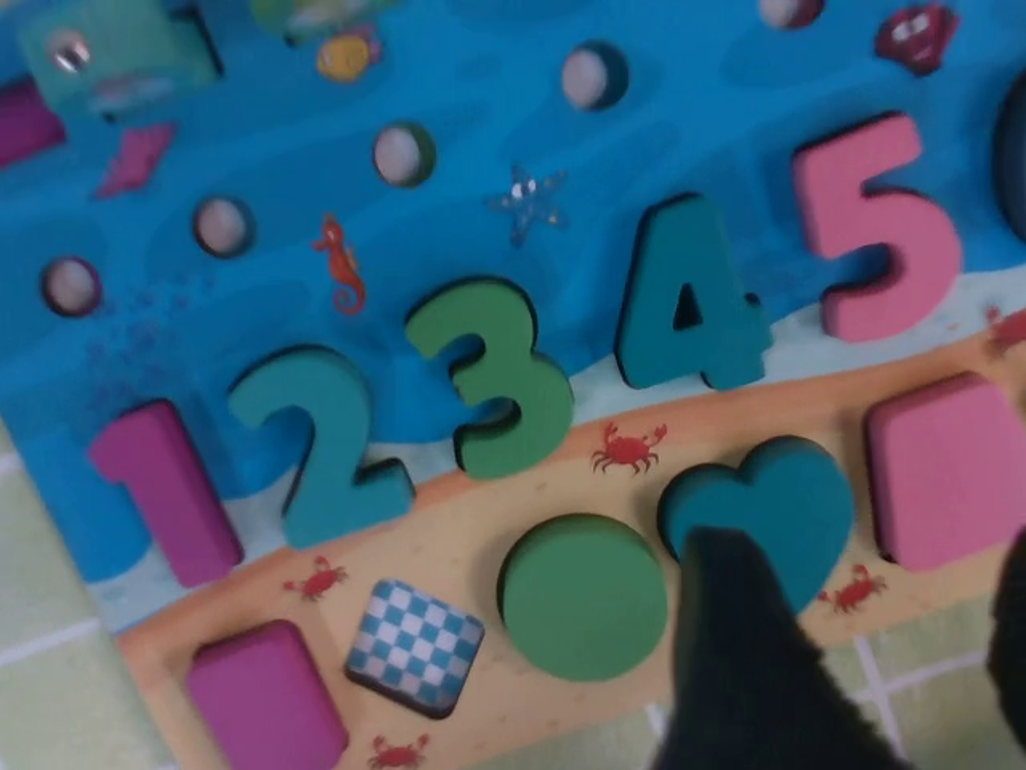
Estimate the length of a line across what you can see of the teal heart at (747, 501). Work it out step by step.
Real size ≈ 3.5 cm
Opposite edges: (683, 472), (845, 545)
Size in pixels = √((845 - 683)² + (545 - 472)²) = 178 px
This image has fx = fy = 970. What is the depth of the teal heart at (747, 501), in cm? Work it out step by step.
Distance = focal length · real size / size in pixels = 970 · 3.5 / 178 = 19.1 cm
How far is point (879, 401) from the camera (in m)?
0.19
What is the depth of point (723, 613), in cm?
9.0
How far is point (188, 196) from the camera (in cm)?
18.2
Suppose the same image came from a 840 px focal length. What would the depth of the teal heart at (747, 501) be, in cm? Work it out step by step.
Distance = focal length · real size / size in pixels = 840 · 3.5 / 178 = 16.5 cm
